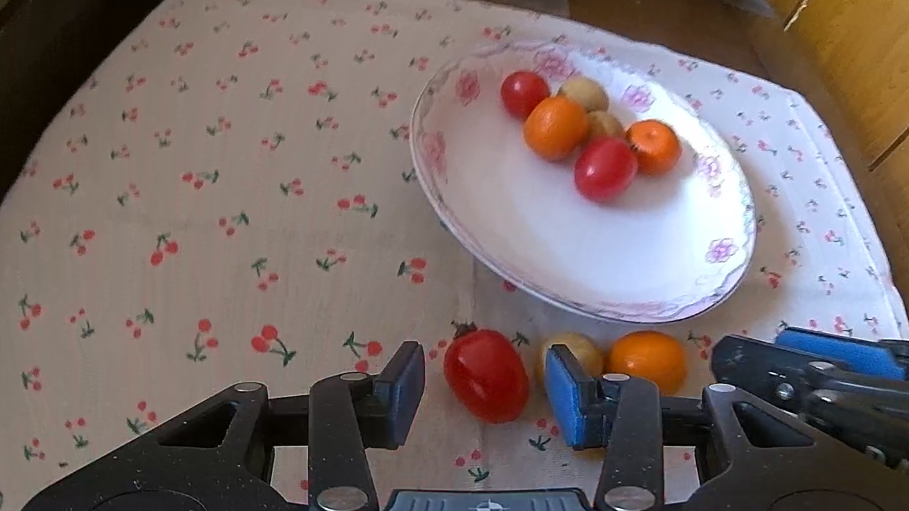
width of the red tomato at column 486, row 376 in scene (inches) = 1
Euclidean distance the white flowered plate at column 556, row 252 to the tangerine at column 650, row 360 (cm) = 7
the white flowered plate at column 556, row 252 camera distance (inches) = 9
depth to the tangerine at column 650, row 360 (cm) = 18
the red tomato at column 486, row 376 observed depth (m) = 0.17
